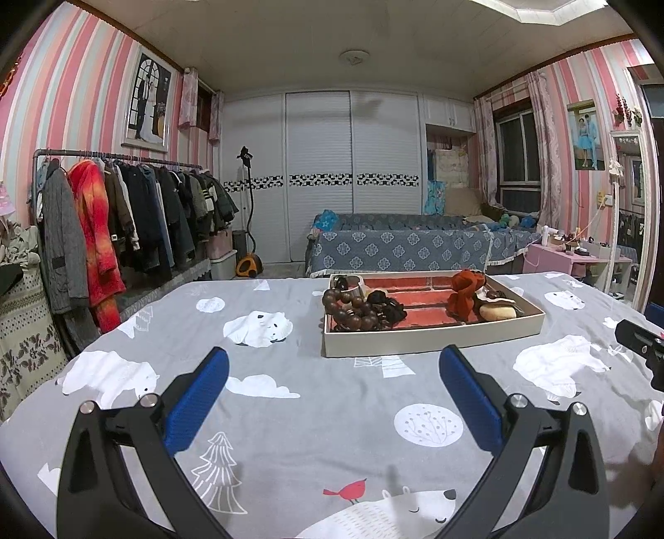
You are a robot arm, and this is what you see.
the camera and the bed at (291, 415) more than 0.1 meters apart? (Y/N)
Y
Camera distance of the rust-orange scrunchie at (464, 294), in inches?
It's about 14 inches away.
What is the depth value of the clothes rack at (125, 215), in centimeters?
Approximately 100 centimeters.
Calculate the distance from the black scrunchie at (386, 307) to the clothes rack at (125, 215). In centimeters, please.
It's about 138 centimeters.
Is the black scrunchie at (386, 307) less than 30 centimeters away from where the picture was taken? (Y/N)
N
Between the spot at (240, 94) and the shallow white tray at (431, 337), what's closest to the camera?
the shallow white tray at (431, 337)
